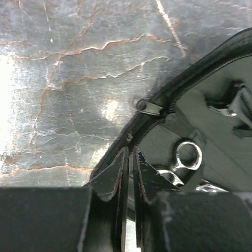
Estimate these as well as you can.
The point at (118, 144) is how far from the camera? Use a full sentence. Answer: Looking through the camera, the point at (118, 144) is about 17.1 centimetres away.
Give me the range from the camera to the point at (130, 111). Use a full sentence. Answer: The camera sees the point at (130, 111) at a depth of 16.9 centimetres.
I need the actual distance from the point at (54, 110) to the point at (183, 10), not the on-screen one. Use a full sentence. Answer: A straight line from the point at (54, 110) to the point at (183, 10) would be 12.6 centimetres long.
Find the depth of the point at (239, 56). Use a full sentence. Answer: The point at (239, 56) sits 15.2 centimetres from the camera.
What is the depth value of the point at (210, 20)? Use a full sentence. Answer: The distance from the camera to the point at (210, 20) is 17.1 centimetres.
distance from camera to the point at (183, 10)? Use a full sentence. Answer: The distance from the camera to the point at (183, 10) is 16.1 centimetres.
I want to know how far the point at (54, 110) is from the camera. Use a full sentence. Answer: The depth of the point at (54, 110) is 14.9 centimetres.
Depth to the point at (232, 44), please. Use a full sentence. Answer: The depth of the point at (232, 44) is 15.4 centimetres.
